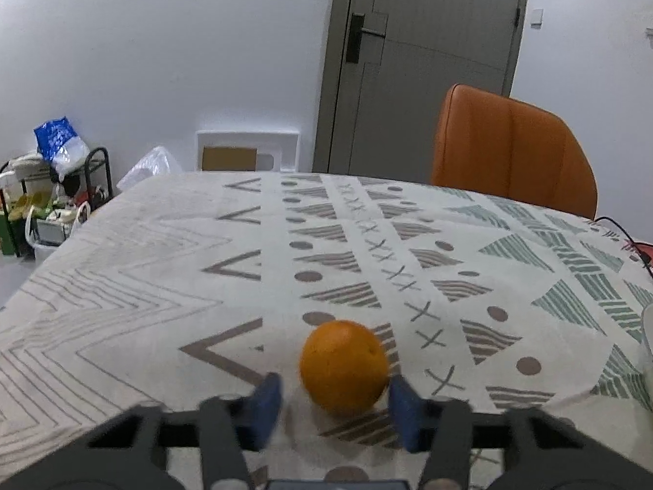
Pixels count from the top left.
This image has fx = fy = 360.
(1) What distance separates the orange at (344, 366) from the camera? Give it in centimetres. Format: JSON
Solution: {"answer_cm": 14.7}
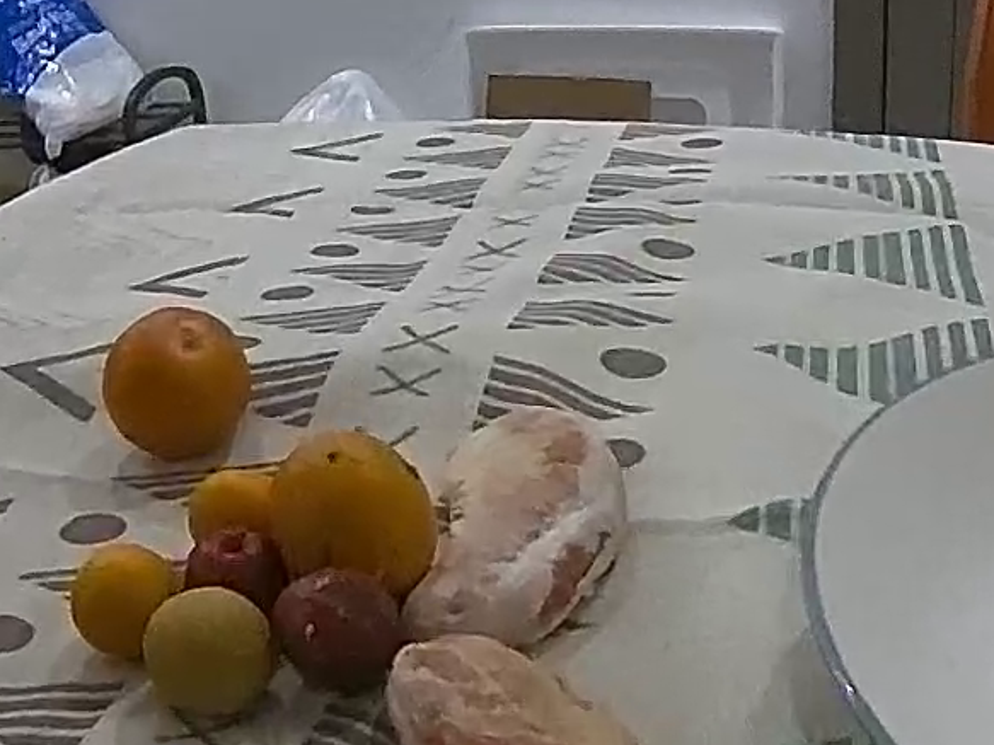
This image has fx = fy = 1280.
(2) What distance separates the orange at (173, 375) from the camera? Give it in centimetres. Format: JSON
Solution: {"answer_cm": 33.3}
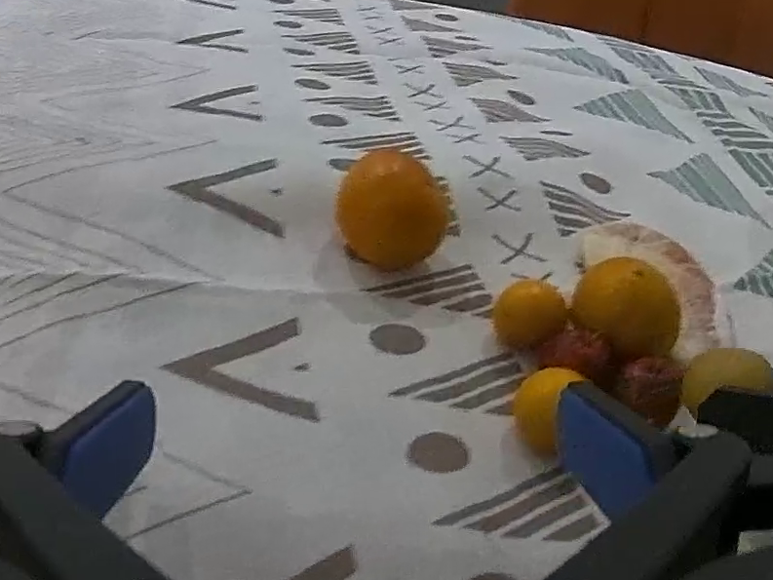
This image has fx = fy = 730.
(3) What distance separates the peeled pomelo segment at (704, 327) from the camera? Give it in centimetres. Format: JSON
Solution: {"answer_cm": 24.1}
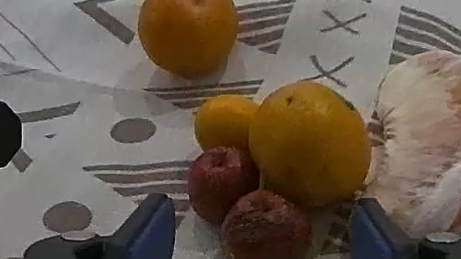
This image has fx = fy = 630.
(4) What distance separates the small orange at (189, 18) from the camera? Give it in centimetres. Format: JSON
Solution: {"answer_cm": 24.5}
